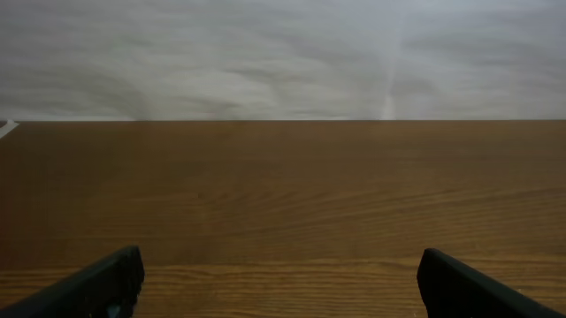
the pale wall at pixel (283,53) camera range:
0.575 m
viewer distance to pixel (120,267):
0.088 m
which farther pixel (246,28) vs pixel (349,106):
pixel (349,106)
pixel (39,18) depth:
0.529 m
measured depth of pixel (145,139):
0.557 m
sensor-to-pixel (375,19) distance:
0.546 m
depth at pixel (512,94):
0.629 m
